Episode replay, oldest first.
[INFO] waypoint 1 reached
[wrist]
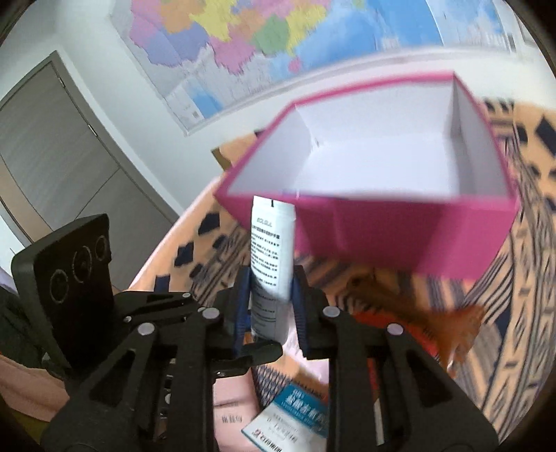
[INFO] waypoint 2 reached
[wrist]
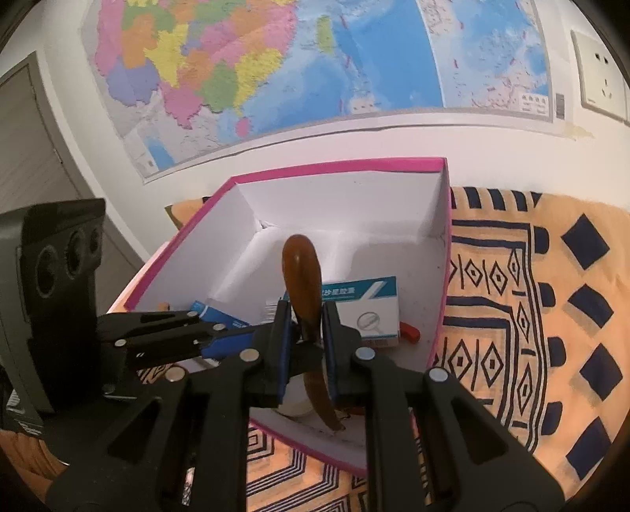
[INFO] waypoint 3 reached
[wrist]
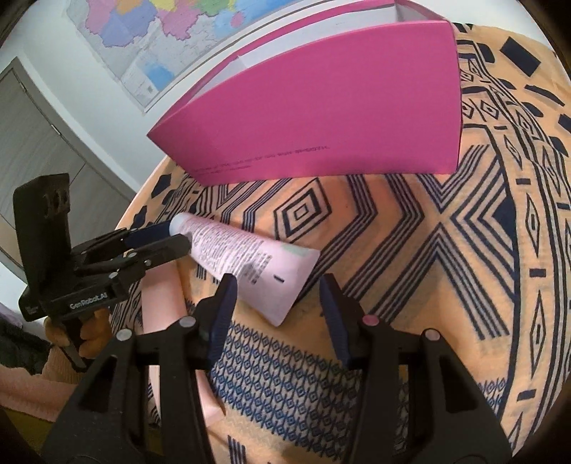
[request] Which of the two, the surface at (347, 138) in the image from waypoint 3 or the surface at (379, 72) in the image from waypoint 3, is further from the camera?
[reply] The surface at (347, 138) in the image from waypoint 3 is more distant.
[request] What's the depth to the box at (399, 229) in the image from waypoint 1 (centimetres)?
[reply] Close to 12.8 centimeters.
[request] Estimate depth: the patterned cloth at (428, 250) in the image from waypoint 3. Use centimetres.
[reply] 10.2 centimeters, roughly.
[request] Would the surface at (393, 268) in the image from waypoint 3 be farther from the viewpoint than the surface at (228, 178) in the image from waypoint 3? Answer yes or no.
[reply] No.
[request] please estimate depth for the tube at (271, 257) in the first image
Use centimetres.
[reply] Approximately 10.3 centimeters.
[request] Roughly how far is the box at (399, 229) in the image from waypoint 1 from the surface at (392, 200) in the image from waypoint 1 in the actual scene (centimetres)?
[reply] I get 2.9 centimeters.
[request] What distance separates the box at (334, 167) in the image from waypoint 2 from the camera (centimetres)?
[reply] 25.4 centimeters from the camera.
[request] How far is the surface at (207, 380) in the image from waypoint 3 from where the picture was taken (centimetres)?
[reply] Looks like 11.8 centimeters.
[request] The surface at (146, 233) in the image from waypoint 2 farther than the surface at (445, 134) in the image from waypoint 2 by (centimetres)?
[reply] Looks like 78.9 centimeters.
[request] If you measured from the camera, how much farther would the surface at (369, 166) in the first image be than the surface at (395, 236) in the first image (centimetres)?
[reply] Approximately 15.3 centimeters.
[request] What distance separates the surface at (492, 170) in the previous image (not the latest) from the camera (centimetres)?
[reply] 20.2 centimeters.
